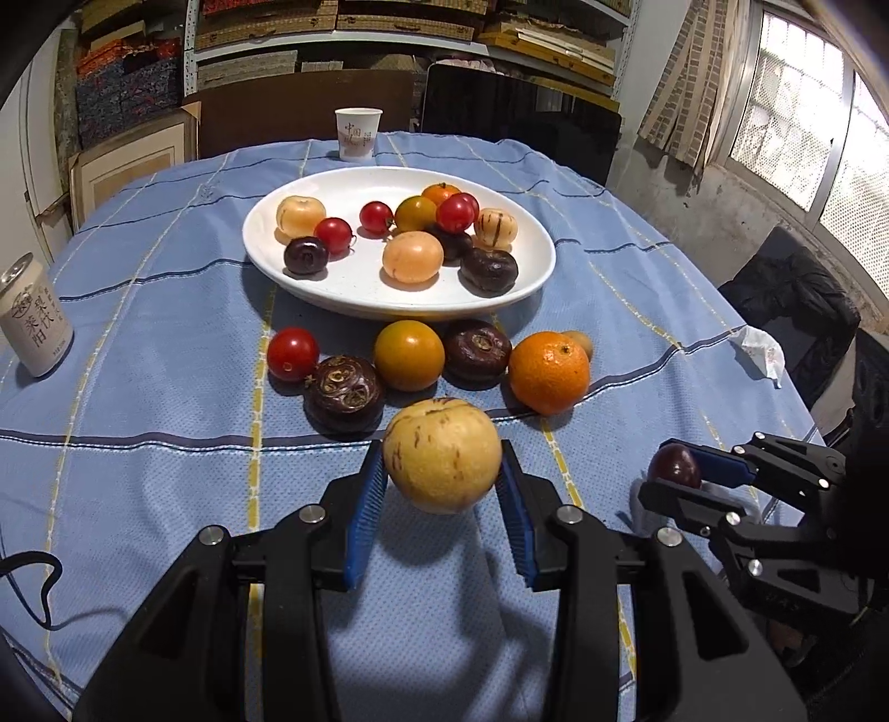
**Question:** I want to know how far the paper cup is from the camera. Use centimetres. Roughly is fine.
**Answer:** Approximately 40 centimetres

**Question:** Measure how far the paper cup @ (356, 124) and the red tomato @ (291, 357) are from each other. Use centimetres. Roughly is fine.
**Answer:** Approximately 43 centimetres

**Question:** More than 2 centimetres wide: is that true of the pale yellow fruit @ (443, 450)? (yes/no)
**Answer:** Yes

